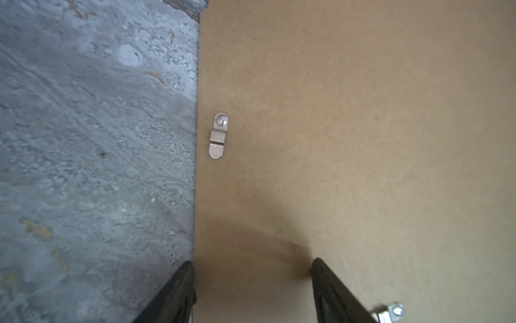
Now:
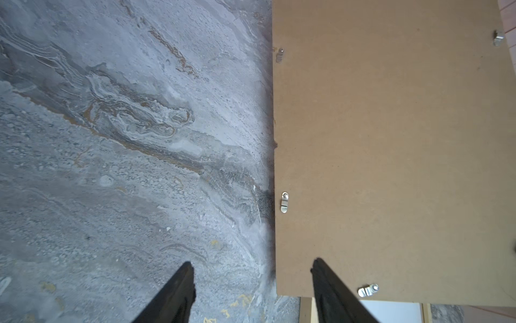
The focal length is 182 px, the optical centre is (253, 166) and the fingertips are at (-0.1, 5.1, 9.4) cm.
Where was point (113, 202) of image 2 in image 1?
[143, 97]
